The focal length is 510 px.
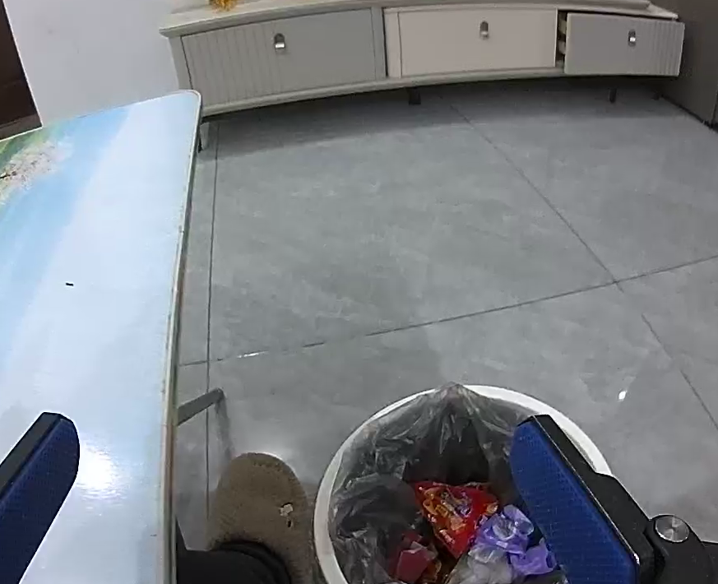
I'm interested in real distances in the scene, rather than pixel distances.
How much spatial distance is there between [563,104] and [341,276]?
1.175 m

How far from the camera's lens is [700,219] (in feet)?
3.525

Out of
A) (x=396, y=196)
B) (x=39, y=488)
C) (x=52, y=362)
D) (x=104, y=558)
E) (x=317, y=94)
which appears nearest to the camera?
(x=39, y=488)

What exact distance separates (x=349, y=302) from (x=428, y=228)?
281 millimetres

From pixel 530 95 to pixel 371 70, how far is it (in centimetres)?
65.2

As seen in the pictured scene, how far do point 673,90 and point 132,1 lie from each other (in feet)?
6.595

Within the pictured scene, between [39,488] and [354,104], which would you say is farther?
[354,104]

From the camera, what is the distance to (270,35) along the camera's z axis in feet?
4.188

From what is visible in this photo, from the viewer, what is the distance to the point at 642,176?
4.045 feet

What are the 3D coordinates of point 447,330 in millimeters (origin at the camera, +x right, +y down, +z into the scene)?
(151, 65, 859)

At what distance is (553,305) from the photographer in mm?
889

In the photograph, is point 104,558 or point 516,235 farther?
point 516,235

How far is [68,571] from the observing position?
0.148 m

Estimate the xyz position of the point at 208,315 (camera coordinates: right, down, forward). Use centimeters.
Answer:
(-27.8, 4.5, 91.4)

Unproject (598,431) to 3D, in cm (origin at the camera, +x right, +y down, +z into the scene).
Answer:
(36.4, 20.9, 68.5)

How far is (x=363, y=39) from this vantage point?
134.3cm

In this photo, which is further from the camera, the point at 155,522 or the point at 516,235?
the point at 516,235

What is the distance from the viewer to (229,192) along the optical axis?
1247 mm

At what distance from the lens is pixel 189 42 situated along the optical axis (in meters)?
1.233

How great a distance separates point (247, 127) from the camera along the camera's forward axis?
1559mm

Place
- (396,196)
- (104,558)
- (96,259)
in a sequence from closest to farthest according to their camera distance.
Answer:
(104,558)
(96,259)
(396,196)

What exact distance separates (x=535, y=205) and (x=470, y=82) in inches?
33.44

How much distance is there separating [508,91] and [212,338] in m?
1.411
